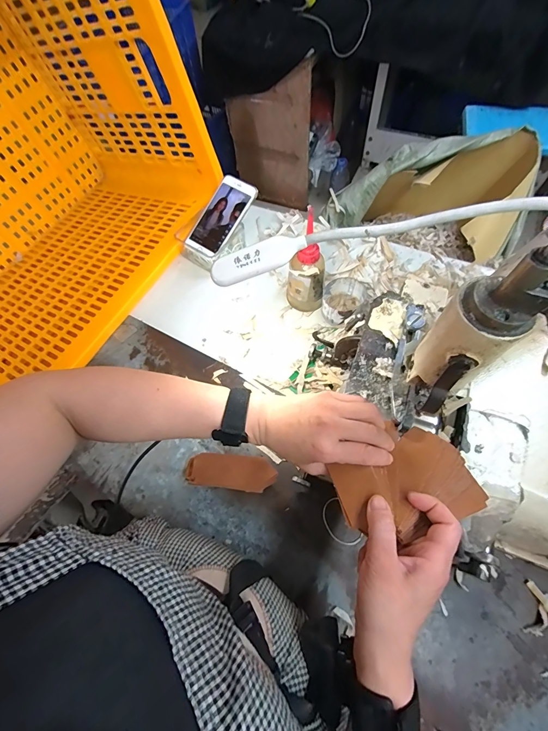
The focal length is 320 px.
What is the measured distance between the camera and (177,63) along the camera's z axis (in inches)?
19.56

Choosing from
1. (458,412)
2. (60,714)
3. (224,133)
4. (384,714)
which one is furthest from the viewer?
(224,133)

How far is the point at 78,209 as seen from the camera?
765 millimetres

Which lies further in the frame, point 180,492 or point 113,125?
point 113,125

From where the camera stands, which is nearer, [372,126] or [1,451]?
[1,451]

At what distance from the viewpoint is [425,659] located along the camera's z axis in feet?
1.20

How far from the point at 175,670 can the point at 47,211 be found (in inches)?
34.91

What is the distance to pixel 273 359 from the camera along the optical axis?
1.751 ft

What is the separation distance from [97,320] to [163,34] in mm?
436

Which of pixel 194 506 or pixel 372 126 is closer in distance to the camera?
pixel 194 506

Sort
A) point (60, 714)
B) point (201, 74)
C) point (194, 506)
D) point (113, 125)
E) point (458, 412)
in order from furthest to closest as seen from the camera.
point (201, 74) > point (113, 125) > point (194, 506) > point (458, 412) > point (60, 714)

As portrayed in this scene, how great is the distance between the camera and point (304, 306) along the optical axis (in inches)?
22.35

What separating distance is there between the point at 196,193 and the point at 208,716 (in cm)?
77.5

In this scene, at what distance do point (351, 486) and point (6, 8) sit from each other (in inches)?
36.84

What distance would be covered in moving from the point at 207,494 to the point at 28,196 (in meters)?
0.74

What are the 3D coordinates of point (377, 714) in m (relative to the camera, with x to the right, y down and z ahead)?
(0.072, 0.245, 0.228)

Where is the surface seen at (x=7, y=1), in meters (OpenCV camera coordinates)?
(-0.448, -0.612, 0.547)

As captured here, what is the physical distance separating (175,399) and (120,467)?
0.24 m

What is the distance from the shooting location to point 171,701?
0.16 m

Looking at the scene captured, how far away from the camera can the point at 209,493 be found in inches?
17.90

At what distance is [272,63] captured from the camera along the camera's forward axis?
1.21 meters

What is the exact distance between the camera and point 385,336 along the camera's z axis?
388 mm

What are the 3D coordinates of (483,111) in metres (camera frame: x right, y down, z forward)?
(0.730, -0.885, 1.132)
